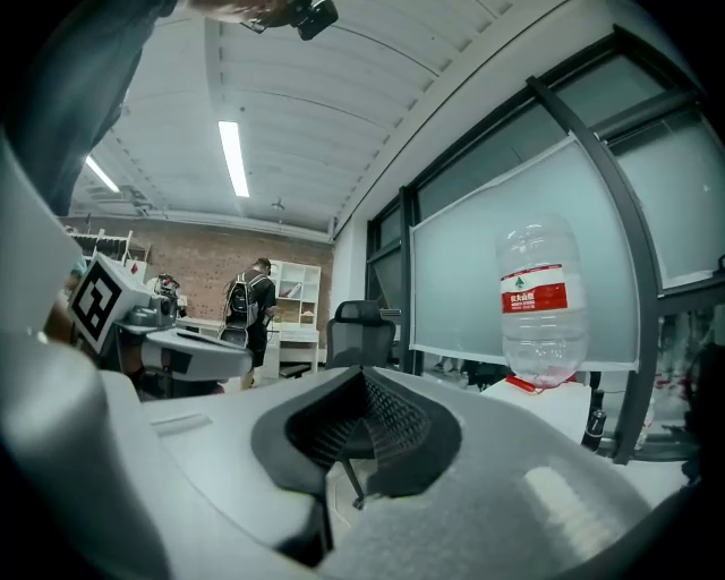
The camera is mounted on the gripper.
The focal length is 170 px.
The photo places the point at (493, 261) at a depth of 94 cm.
The camera is separated from the point at (377, 350) by 110 cm.
The point at (290, 267) has a depth from the camera of 289 cm.
Measured from the camera, the closer of the point at (317, 300) and the point at (469, 254) is the point at (469, 254).
Of the two, the point at (446, 348) and the point at (250, 148), the one nearest the camera is the point at (446, 348).
